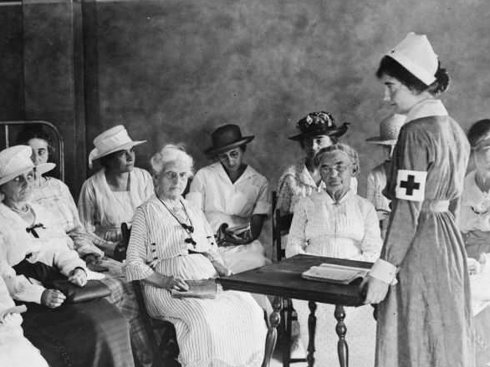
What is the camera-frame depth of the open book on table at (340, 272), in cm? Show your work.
Edges: (306, 270), (364, 278)
True size across the view ≈ 27.1 cm
Size in pixels = √((364 − 306)² + (278 − 270)²) = 59 px
Focal length ≈ 900 px
Depth = focal length × true size / size in pixels = 900 × 27.1 / 59 = 413.4 cm
